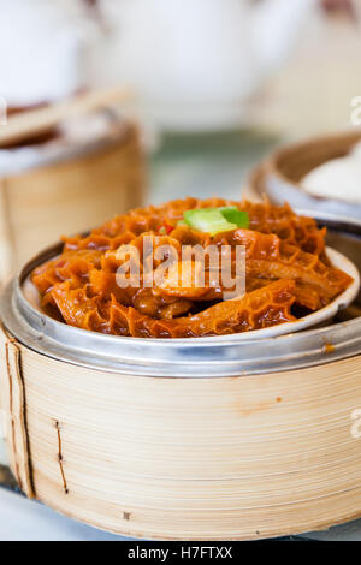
Tell me how far into the scene the green onion garnish sits, measured from the camera.
[A] 0.302 meters [B] 0.430 meters
-> [B]
I need to know: is the spot at (301, 424) over 0.19 meters from the camera?
[A] Yes [B] No
-> [A]
Kindly provide the distance between the green onion garnish at pixel (215, 219) and the spot at (29, 408).
[A] 0.212 meters [B] 0.106 meters
-> [B]
